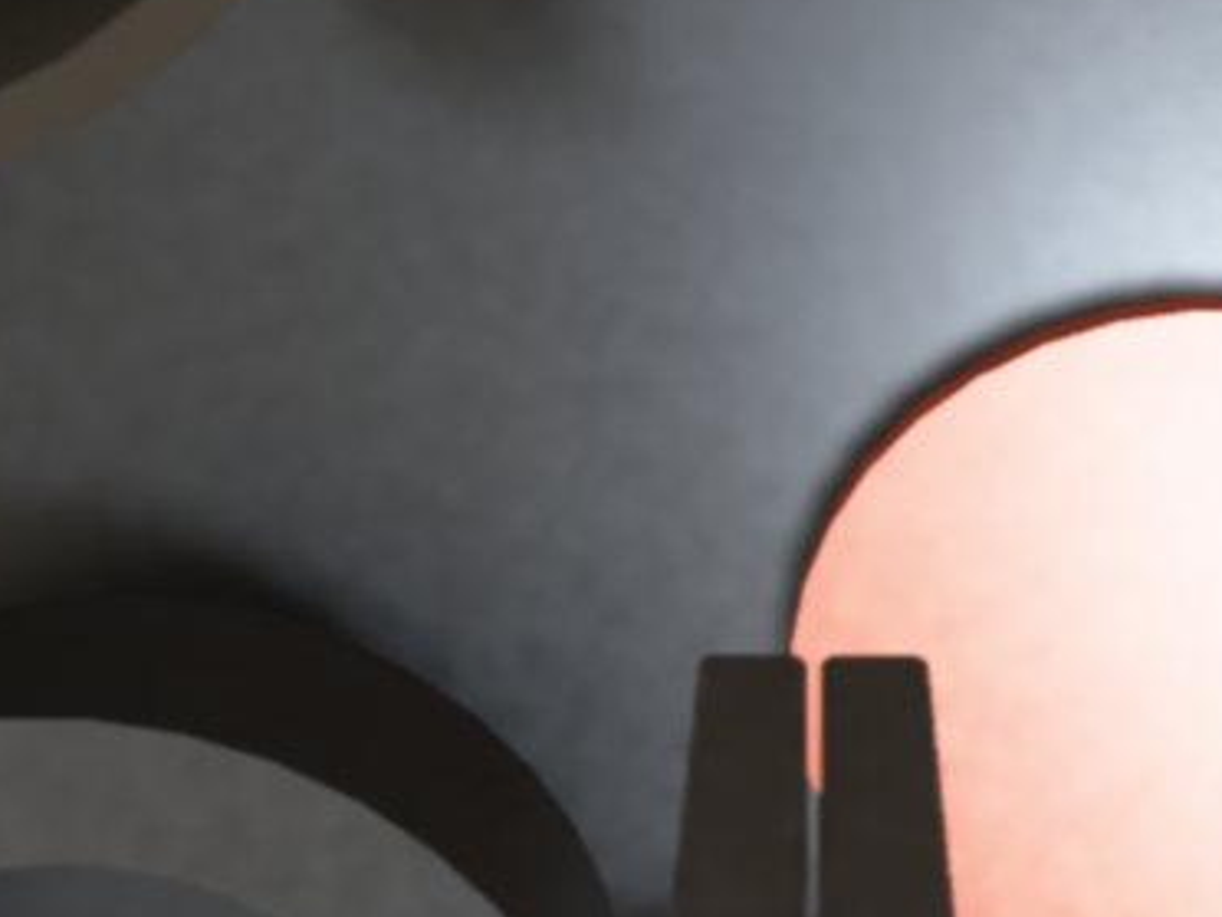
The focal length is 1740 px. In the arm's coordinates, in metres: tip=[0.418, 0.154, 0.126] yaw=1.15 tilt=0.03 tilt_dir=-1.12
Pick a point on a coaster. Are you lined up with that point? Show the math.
Coaster: at (1220, 639)
Spot straight below the gripper: (825, 365)
Error right in the image ≈ 0.046 m
Error up in the image ≈ -0.032 m
Image right, in the arm's axes = (cos(yaw), sin(yaw)) = (cos(1.15), sin(1.15)) = (0.408, 0.913)
Image up, in the arm's axes = (-sin(yaw), cos(yaw)) = (-0.913, 0.408)
Move = error right * image right + error up * image up = 0.046 * (0.408, 0.913) + (-0.032) * (-0.913, 0.408) = (0.048, 0.029) m
New position = tip + move = (0.418, 0.154) + (0.048, 0.029) = (0.466, 0.183) m
Length of the move = sqrt(0.048^2 + 0.029^2) = 0.056 m
Lined up (within 0.02 m)? 0.056 >= 0.02, so no
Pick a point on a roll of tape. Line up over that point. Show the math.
Roll of tape: at (156, 780)
Spot straight below the gripper: (825, 365)
Error right in the image ≈ -0.072 m
Error up in the image ≈ -0.039 m
Image right, in the arm's axes = (cos(yaw), sin(yaw)) = (cos(1.15), sin(1.15)) = (0.408, 0.913)
Image up, in the arm's axes = (-sin(yaw), cos(yaw)) = (-0.913, 0.408)
Move = error right * image right + error up * image up = -0.072 * (0.408, 0.913) + (-0.039) * (-0.913, 0.408) = (0.006, -0.082) m
New position = tip + move = (0.418, 0.154) + (0.006, -0.082) = (0.424, 0.072) m
Length of the move = sqrt(0.006^2 + (-0.082)^2) = 0.082 m
Lined up before the move (within 0.02 m)? 0.082 >= 0.02, so no
